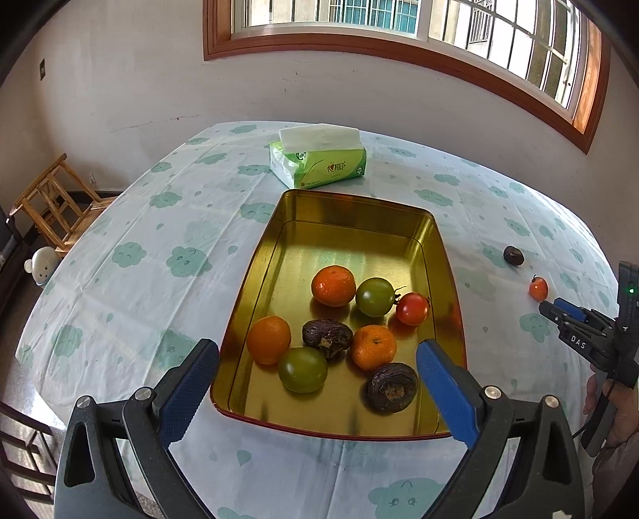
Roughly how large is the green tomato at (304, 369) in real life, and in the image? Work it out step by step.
Actual size ≈ 3.6 cm
Endpoints: (278, 369), (327, 369)
Size in pixels = 327 - 278 = 49 px
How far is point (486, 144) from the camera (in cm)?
63.2
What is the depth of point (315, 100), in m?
0.696
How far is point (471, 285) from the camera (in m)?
0.260
